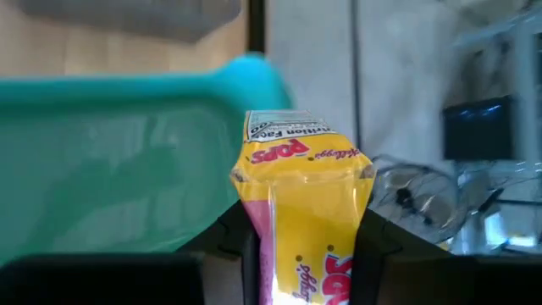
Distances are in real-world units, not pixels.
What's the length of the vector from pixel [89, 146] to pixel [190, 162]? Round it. 0.10 m
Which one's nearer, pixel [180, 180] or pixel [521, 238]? pixel [180, 180]
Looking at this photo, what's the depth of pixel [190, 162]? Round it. 0.31 m
